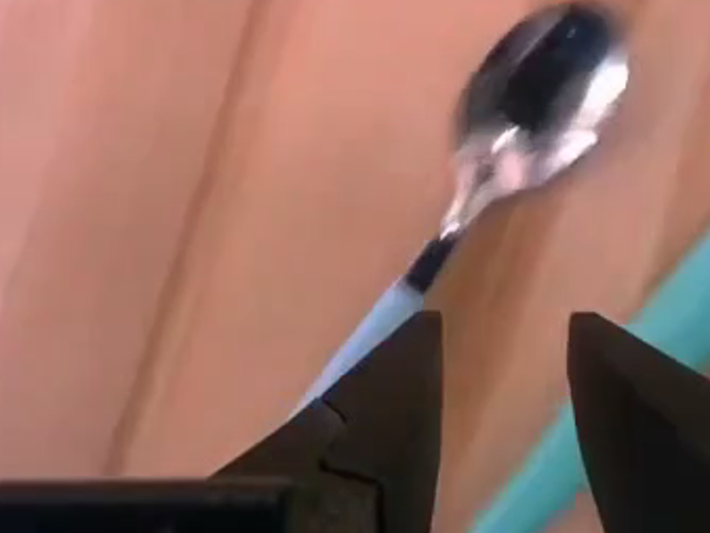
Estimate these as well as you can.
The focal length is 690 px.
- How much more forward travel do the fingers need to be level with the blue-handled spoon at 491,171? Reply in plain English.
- Around 4.7 centimeters to go.
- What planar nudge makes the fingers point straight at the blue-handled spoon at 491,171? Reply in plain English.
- It needs 0.0 centimeters to the left and 1.5 centimeters up.
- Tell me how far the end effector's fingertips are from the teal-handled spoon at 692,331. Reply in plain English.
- Around 5.7 centimeters, I'd say.
